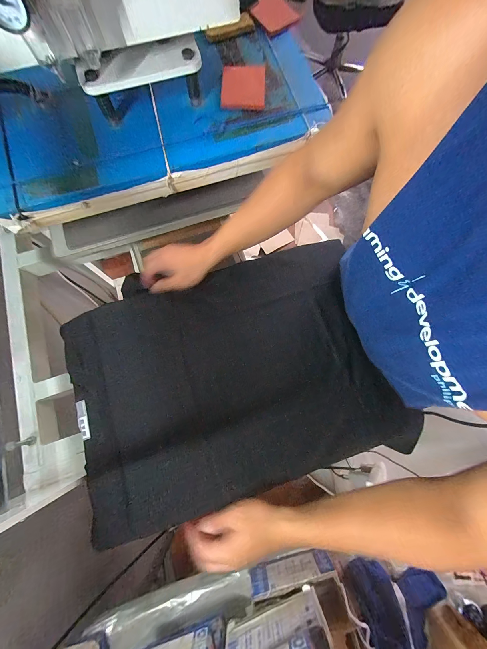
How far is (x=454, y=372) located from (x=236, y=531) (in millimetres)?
331

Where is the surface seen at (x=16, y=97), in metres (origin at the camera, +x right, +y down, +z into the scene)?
(-0.364, -0.364, 0.401)

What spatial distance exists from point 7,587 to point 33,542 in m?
0.076

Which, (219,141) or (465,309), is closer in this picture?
(465,309)

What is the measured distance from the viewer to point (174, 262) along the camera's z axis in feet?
1.455

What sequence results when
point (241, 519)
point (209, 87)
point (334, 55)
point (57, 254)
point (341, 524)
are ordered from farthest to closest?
point (334, 55) > point (57, 254) > point (209, 87) > point (241, 519) > point (341, 524)

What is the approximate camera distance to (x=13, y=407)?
1.792 ft

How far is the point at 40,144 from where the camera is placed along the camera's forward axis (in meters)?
0.406

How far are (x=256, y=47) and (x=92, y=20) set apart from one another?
323 mm

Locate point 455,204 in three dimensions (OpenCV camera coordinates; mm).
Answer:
(153, -86, 175)

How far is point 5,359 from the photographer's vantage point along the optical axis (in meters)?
0.555

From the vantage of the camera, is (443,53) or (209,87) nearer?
(443,53)

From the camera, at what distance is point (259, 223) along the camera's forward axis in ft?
1.357

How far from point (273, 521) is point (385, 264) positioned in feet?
1.168

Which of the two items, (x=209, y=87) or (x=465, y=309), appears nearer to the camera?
(x=465, y=309)

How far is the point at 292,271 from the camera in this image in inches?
19.33

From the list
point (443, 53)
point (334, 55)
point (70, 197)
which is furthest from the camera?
point (334, 55)

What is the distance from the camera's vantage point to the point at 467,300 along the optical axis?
18.6 centimetres

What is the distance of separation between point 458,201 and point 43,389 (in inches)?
30.03

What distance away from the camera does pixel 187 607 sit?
0.475 meters

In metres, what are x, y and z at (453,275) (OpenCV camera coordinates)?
(0.167, -0.039, 0.193)

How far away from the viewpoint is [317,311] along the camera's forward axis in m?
0.482

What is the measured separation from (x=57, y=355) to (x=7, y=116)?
60.4 centimetres
